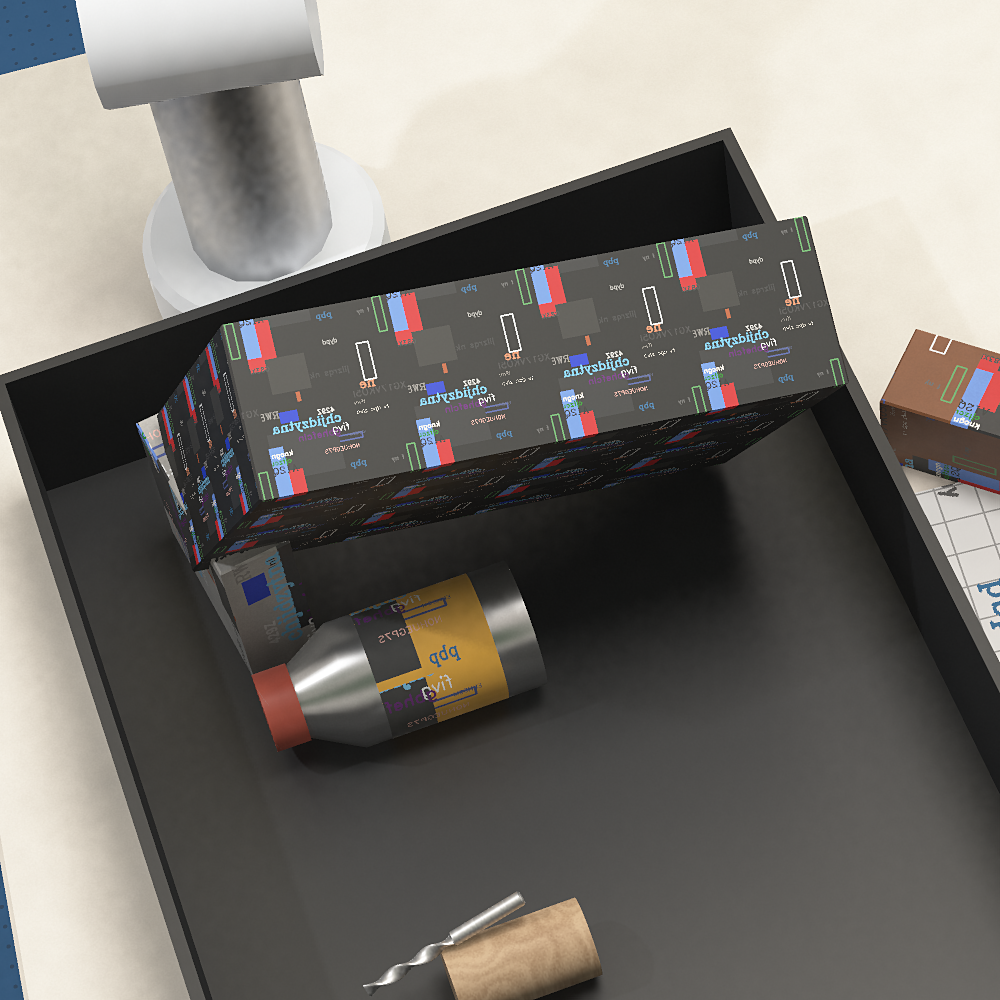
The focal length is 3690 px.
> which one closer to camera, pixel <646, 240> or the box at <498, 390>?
The box at <498, 390>.
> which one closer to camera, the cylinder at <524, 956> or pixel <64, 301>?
The cylinder at <524, 956>.
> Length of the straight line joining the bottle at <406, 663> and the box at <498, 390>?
0.13 m.
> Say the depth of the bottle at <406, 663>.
1.34 m.
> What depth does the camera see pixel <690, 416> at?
1.27 m.
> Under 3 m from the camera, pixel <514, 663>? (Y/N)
Y.
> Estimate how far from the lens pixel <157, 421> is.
1.38 m.
